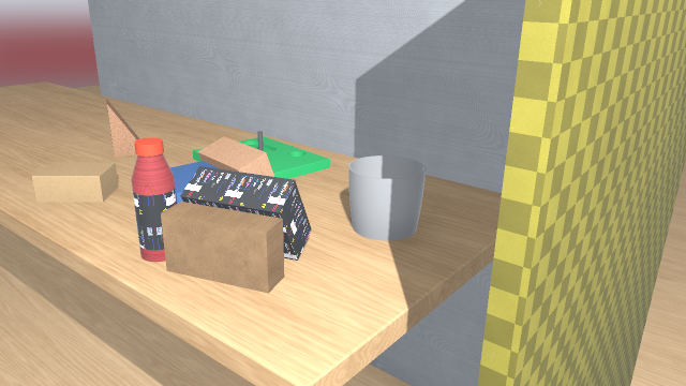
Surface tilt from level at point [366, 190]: 88 degrees
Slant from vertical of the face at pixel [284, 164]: 89 degrees
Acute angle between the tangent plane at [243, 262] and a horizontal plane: 90 degrees
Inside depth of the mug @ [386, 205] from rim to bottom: 80 mm
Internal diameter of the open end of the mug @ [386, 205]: 95 mm
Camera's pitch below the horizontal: 21 degrees
